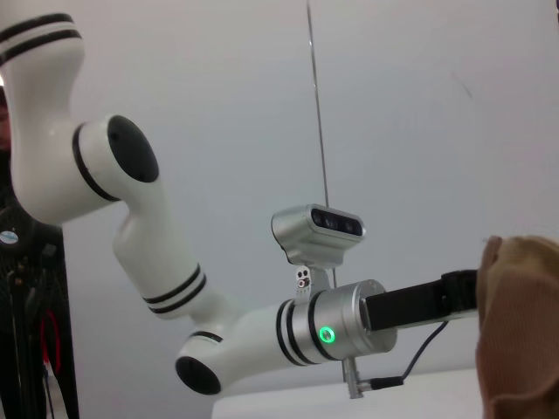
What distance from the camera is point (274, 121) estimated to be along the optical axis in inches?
33.11

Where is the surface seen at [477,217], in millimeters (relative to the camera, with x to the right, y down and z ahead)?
(309, 11, 856)

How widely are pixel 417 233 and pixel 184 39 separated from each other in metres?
0.481

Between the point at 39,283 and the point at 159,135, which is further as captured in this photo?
the point at 39,283

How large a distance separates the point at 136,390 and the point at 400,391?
1.312 ft

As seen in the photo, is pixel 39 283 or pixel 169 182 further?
pixel 39 283

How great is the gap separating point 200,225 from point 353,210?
24.4 centimetres

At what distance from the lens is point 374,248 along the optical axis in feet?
2.774

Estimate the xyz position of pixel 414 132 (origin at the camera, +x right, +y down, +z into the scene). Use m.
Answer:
(0.208, -0.127, 0.854)

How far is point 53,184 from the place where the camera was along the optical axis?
44.6 cm

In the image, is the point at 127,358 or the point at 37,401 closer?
the point at 127,358

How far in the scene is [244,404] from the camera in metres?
0.792

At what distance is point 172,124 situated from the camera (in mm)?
831

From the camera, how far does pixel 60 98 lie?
445 mm

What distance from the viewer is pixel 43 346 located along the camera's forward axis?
1713 mm

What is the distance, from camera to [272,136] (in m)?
0.840

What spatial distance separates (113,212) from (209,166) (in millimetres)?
163

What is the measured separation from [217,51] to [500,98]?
1.513 feet

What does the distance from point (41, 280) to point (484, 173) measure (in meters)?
1.399

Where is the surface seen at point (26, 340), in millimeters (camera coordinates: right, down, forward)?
(-801, 403, 1653)

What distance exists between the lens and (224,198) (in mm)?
833
